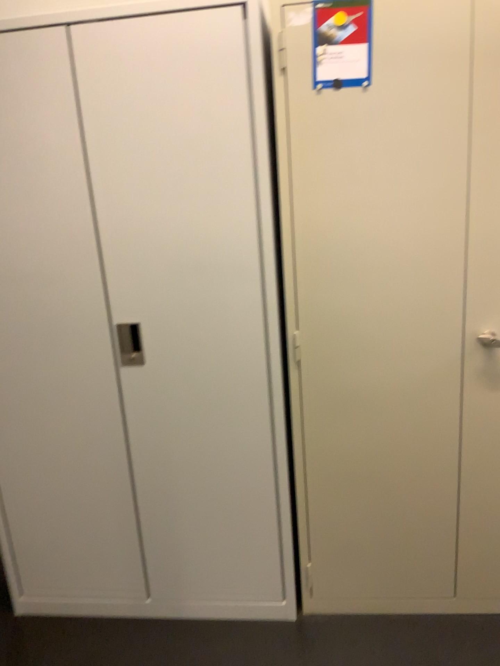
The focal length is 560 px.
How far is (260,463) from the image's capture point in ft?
5.70

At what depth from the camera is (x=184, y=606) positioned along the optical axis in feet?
6.16

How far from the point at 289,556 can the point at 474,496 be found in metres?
0.62

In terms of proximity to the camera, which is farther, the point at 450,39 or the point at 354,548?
the point at 354,548

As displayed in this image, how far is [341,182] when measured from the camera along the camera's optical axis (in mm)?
1510

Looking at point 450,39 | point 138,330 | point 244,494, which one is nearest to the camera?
point 450,39

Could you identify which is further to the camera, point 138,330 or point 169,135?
point 138,330

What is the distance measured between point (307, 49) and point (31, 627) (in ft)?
6.57

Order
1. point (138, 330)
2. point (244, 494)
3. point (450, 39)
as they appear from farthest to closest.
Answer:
point (244, 494), point (138, 330), point (450, 39)

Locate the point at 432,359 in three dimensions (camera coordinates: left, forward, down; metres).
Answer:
(-0.54, 1.62, 0.10)

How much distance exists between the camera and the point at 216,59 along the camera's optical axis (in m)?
1.44

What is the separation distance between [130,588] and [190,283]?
1.09 meters

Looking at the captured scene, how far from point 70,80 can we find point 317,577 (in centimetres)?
168

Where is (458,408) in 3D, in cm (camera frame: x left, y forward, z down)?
(-63, 166, 25)

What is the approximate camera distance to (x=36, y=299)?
167 centimetres

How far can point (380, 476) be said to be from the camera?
1741 mm

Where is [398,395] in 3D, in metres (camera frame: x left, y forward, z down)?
(-0.45, 1.66, 0.21)

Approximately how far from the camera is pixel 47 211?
5.21 ft

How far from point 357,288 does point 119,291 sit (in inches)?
27.0

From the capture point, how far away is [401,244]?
154 centimetres

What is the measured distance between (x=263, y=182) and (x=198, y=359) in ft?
1.79

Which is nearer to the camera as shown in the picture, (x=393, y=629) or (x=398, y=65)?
(x=398, y=65)

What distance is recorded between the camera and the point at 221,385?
1.67 meters
